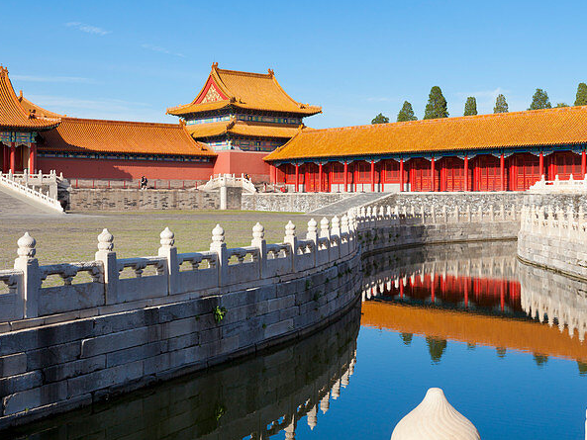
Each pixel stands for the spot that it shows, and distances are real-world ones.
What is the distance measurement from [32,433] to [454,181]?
35.4 m

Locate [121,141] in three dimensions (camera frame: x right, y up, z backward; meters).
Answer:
(-11.61, 5.31, -48.53)

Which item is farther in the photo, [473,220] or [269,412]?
[473,220]

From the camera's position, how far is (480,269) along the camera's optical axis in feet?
86.5

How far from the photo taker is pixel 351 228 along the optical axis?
2007cm

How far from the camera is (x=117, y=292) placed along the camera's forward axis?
10.0 m

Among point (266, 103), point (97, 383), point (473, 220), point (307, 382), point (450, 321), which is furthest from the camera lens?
point (266, 103)

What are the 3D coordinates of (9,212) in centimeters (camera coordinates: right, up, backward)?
(-1236, 37, -3160)

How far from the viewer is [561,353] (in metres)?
14.3

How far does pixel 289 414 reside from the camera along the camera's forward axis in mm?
10761

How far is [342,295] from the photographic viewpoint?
18.2 m

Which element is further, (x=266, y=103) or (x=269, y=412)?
(x=266, y=103)

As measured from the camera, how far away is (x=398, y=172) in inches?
1740

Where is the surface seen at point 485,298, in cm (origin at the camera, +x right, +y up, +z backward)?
(553, -224, -2050)

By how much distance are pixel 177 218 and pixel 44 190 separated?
10579 millimetres

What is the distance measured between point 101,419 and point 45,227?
15.4 metres

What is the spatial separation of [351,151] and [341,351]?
31.3m

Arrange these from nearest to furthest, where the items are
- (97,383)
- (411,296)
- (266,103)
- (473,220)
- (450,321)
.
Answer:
(97,383)
(450,321)
(411,296)
(473,220)
(266,103)

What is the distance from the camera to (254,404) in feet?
36.2

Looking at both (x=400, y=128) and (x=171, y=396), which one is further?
(x=400, y=128)

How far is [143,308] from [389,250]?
70.9 feet

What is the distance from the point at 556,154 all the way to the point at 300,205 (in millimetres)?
15741

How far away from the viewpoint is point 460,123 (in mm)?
42218
